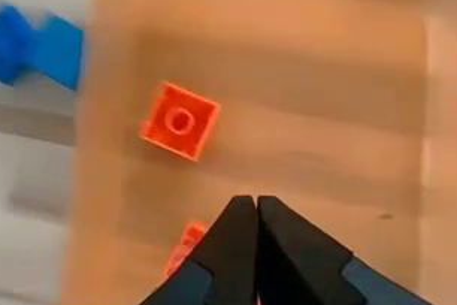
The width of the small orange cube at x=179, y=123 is 0.032m.
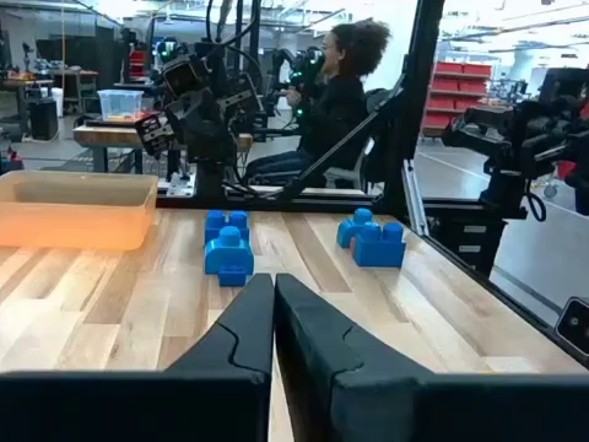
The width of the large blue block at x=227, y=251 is 0.059m.
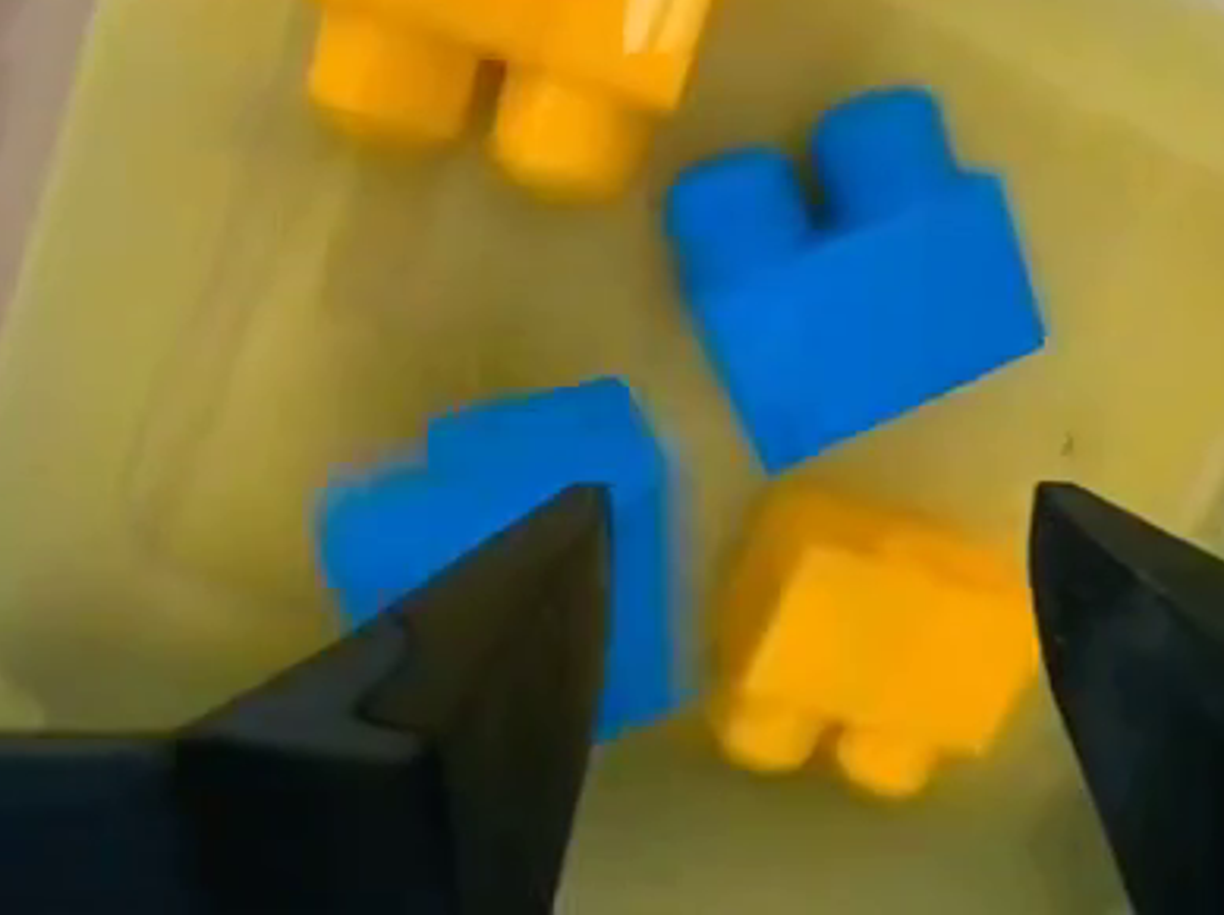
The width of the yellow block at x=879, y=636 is 0.073m.
